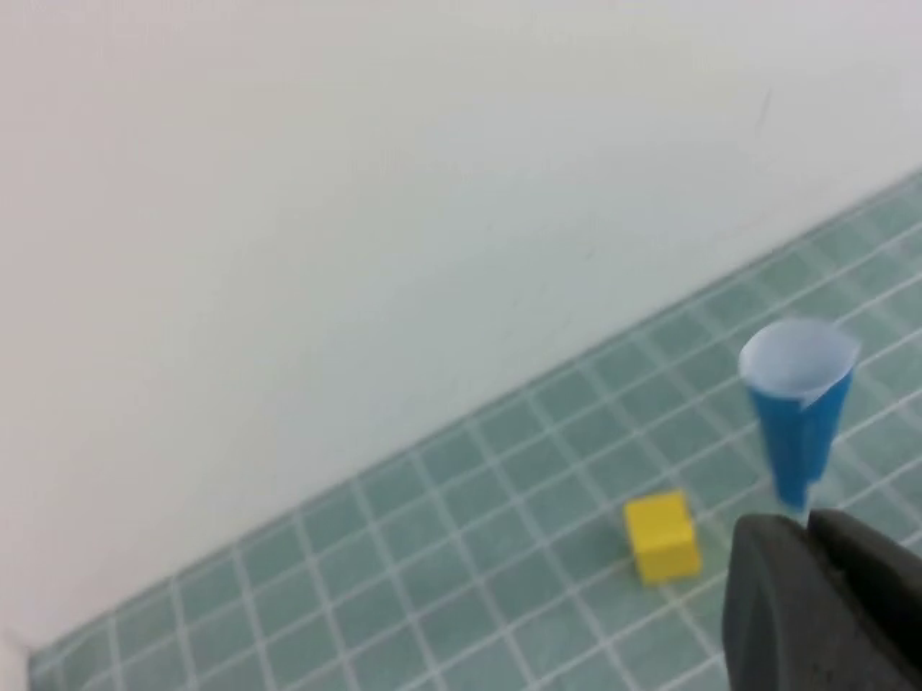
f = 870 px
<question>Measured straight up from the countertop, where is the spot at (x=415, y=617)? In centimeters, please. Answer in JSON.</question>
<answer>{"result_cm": 0.0}</answer>
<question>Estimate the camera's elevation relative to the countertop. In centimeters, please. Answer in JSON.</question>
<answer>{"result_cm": 49.3}</answer>
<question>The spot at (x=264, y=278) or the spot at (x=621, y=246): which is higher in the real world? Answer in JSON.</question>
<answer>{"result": "spot at (x=264, y=278)"}</answer>
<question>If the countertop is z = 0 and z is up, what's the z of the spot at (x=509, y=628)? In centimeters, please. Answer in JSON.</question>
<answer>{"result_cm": 0.0}</answer>
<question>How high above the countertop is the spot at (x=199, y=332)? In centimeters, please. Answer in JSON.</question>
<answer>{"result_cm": 18.1}</answer>
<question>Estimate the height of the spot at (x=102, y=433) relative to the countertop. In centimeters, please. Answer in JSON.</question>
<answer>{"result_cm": 14.5}</answer>
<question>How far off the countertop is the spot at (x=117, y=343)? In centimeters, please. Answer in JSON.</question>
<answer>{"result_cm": 20.1}</answer>
